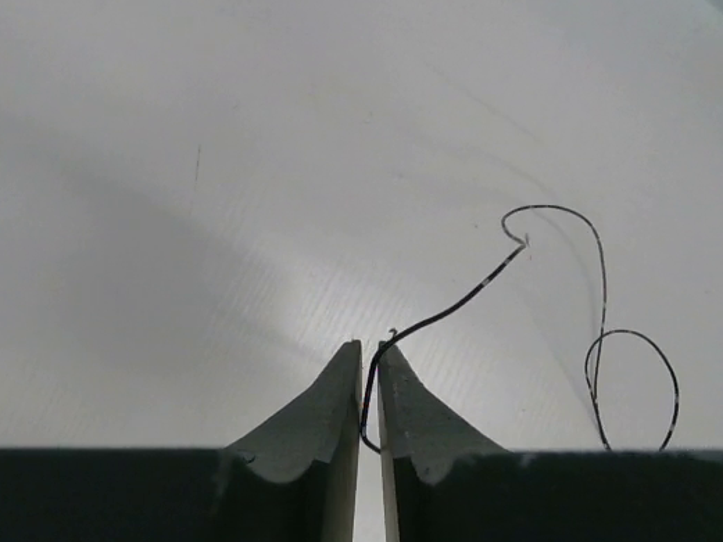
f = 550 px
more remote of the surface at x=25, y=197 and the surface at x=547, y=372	The surface at x=547, y=372
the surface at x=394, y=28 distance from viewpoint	0.291 meters
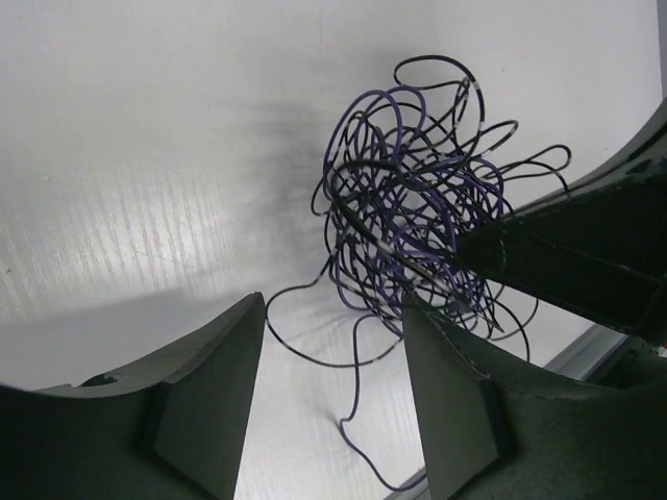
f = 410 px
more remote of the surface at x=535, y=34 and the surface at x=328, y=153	The surface at x=535, y=34
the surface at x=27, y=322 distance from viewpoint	0.142 meters
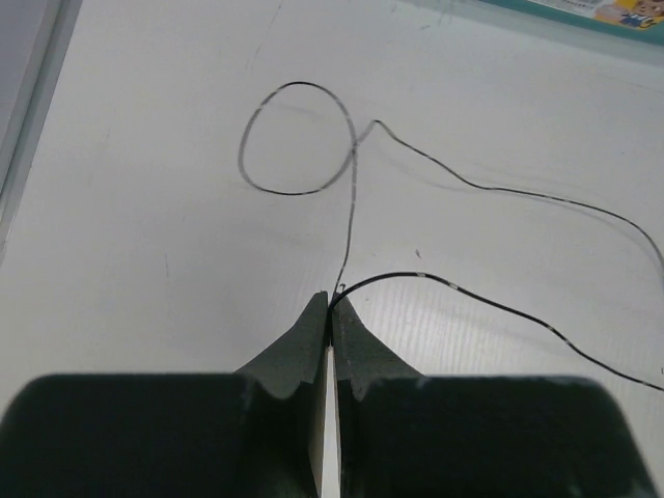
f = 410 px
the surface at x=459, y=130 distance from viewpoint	0.306 meters
